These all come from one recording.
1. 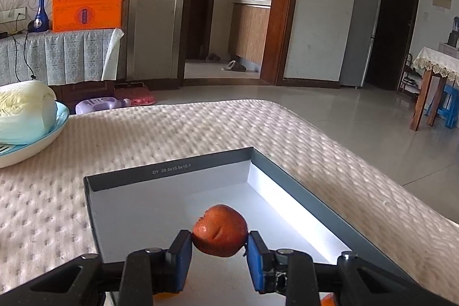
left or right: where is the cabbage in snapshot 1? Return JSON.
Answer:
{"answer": "left"}
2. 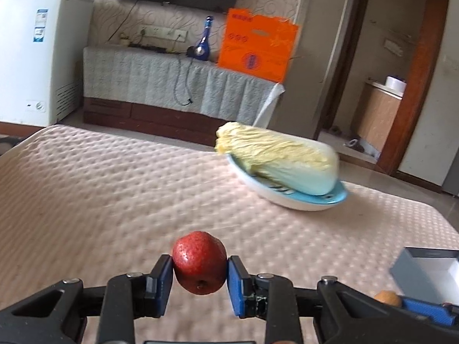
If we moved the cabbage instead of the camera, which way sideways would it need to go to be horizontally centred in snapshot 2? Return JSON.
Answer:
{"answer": "left"}
